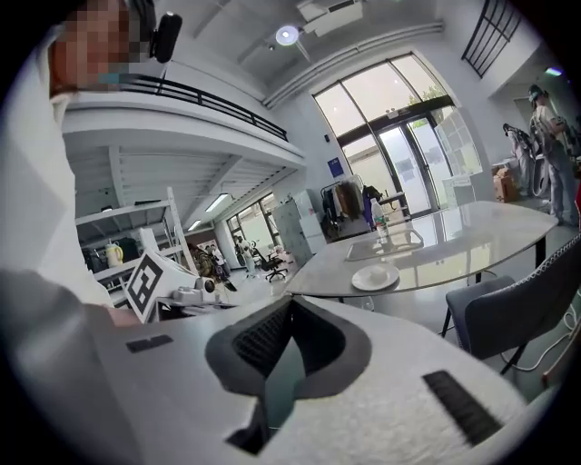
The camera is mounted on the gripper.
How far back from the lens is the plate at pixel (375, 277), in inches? 15.2 inches.
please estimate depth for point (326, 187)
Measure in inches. Around 136.4 inches.
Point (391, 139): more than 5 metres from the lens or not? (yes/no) no
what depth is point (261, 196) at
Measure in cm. Around 486.0 centimetres.
